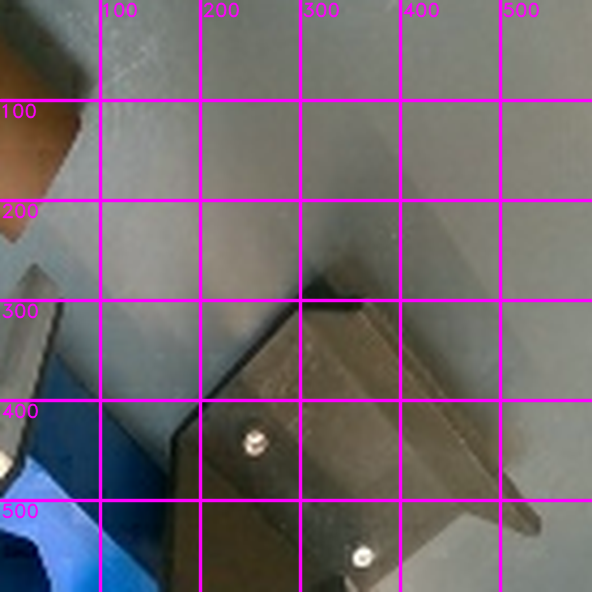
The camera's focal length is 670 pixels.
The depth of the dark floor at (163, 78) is 235 mm.
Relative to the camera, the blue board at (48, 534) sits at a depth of 248 mm.
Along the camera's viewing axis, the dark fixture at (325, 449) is 298 mm out.
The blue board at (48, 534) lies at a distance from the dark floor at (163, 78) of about 138 mm.
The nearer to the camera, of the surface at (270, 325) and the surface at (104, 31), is the surface at (104, 31).
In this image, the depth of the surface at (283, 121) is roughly 246 mm.
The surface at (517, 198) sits 267 mm from the camera.
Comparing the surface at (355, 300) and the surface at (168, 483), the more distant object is the surface at (168, 483).
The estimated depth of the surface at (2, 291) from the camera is 261 mm.
